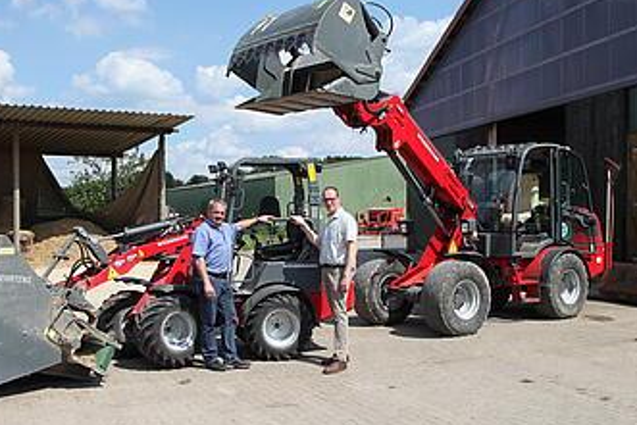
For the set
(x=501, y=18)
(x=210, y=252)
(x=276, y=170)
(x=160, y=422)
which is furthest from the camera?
(x=501, y=18)

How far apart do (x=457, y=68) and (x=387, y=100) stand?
14.6 m

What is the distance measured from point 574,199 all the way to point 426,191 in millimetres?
3150

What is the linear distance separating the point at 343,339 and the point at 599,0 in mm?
12606

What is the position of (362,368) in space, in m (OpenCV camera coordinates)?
(0.47, 1.66, 8.54)

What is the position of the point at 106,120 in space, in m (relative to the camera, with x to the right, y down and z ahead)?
(-6.40, -2.79, 24.25)

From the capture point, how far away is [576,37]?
61.2ft

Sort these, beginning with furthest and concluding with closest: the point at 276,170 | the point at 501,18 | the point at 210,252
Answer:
1. the point at 501,18
2. the point at 276,170
3. the point at 210,252

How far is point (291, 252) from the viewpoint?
9638mm

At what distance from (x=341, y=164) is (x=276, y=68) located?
35.5m

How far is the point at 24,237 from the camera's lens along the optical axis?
25.5 metres

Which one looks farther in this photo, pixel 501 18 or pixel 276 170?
pixel 501 18

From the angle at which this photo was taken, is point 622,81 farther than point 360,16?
Yes

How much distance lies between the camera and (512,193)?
1187 centimetres

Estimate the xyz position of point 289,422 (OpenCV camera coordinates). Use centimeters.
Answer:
(-23, 167, 637)

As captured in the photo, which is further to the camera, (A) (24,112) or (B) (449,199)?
(A) (24,112)

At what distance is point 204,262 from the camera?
26.7 ft

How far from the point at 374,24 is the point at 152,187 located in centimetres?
1776

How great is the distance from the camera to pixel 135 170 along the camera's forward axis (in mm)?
43868

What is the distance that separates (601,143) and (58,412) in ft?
47.0

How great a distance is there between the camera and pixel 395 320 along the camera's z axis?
1171cm

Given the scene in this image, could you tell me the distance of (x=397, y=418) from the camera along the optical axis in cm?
648

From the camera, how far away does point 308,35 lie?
30.0 ft
